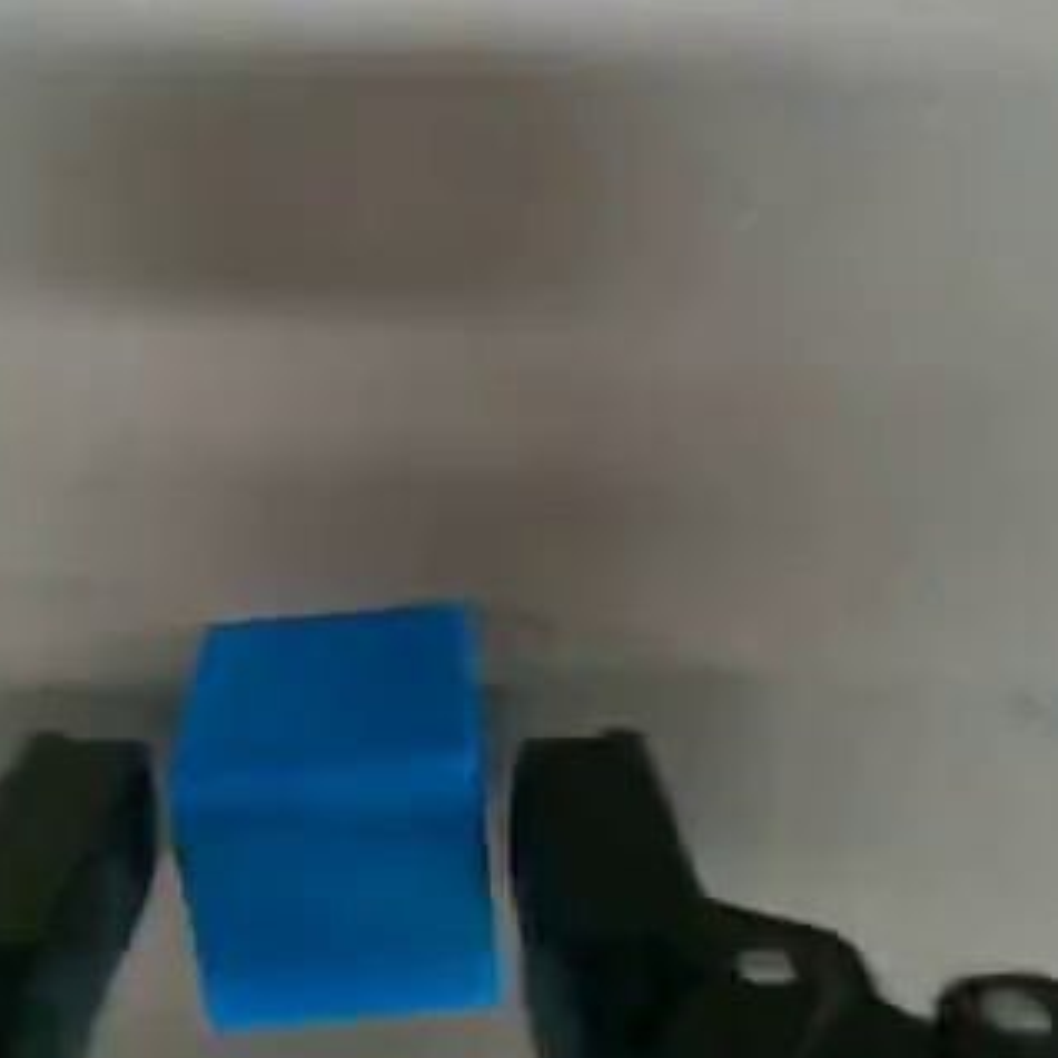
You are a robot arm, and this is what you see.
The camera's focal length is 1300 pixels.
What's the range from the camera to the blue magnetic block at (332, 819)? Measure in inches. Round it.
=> It's about 5 inches away.
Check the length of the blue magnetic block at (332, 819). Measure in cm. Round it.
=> 5 centimetres or so.
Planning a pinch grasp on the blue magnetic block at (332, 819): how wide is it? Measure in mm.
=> My estimate is 33 millimetres.
